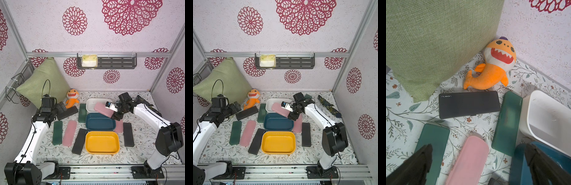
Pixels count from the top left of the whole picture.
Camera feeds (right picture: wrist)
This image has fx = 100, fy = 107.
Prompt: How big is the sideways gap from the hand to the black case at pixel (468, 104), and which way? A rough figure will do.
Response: Something like 4 cm to the left.

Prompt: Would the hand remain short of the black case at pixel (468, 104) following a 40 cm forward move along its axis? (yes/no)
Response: No

